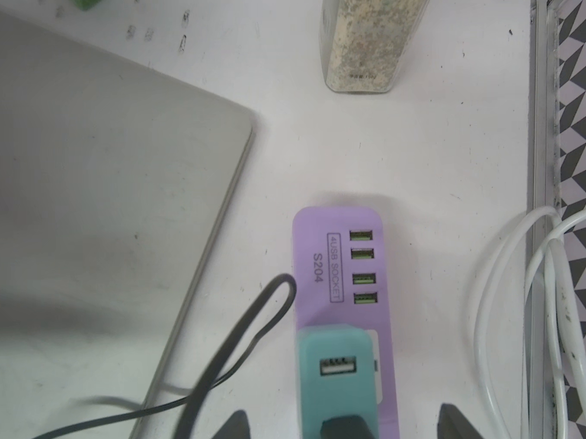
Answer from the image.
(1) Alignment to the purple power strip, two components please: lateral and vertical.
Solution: left 0.003 meters / up 0.015 meters
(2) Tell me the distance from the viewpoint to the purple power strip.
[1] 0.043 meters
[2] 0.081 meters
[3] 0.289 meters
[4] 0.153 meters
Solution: [4]
